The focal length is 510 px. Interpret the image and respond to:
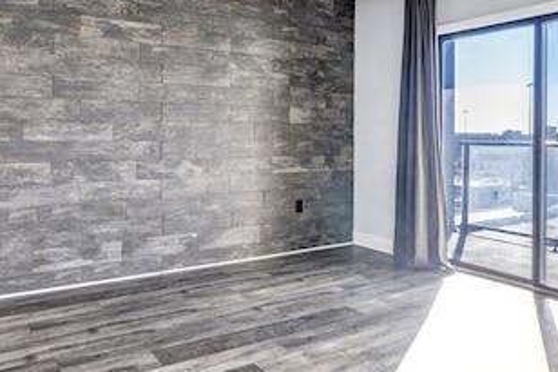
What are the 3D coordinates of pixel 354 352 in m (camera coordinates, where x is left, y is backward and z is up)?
(-0.40, -2.81, -0.87)

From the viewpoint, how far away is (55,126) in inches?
144

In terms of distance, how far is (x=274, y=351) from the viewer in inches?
111

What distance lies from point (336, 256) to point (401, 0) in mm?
2472

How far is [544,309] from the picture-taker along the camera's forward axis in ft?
11.4

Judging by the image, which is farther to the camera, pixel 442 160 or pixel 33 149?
pixel 442 160

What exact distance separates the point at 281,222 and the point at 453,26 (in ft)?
7.58

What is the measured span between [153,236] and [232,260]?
0.79 metres

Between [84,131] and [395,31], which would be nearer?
[84,131]

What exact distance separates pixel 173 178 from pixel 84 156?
72 cm

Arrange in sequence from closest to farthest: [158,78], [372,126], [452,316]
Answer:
[452,316]
[158,78]
[372,126]

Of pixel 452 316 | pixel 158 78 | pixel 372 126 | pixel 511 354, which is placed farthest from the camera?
pixel 372 126

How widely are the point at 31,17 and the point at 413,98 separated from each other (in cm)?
305

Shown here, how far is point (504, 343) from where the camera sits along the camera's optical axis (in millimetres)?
2940

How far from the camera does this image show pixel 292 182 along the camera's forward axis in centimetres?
491

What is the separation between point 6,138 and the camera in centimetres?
352

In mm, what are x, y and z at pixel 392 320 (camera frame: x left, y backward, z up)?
(-707, -3273, -820)

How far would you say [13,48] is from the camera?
348cm

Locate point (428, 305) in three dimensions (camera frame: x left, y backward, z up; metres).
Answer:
(-1.01, -3.54, -0.79)

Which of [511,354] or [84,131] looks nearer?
[511,354]

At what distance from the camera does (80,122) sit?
3.76 metres

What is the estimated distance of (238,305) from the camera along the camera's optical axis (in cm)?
353

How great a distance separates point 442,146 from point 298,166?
134 centimetres
